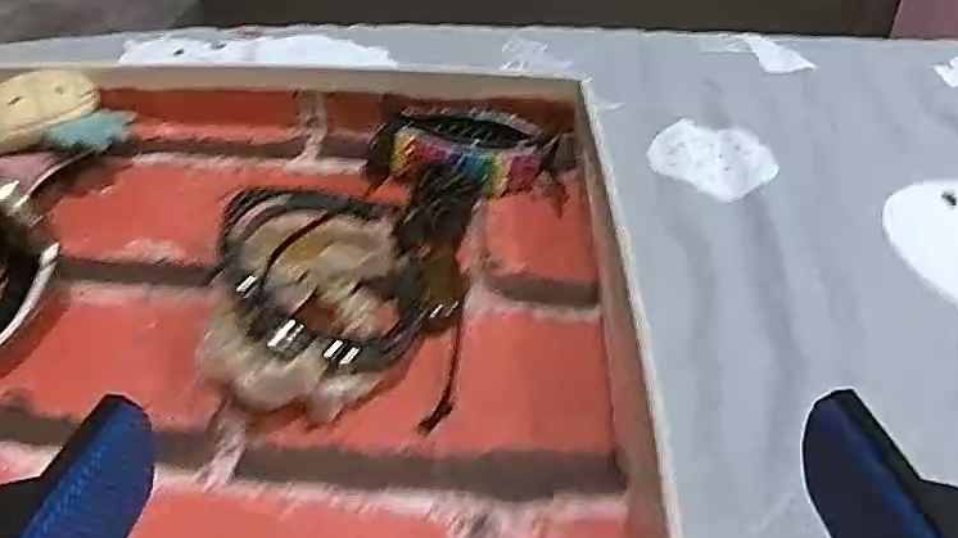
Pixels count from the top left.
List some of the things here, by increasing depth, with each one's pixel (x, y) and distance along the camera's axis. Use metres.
- black braided bracelet: [283, 331]; 0.225 m
- colorful woven bracelet: [502, 154]; 0.316 m

